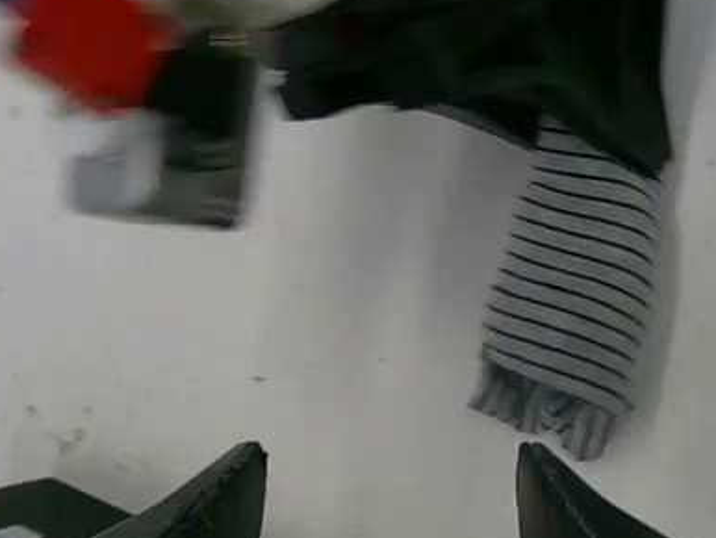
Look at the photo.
Camera distance of the spot at pixel (x=384, y=425), in centimeters? Number only.
Answer:
29.9
Work out how far the spot at pixel (x=273, y=461) is from the spot at pixel (x=373, y=347). (Unit: centimeters) Number only.
Answer:
7.2
Along the viewing direction, how far away is the spot at pixel (x=373, y=347), in centimeters? Number only.
Answer:
30.4
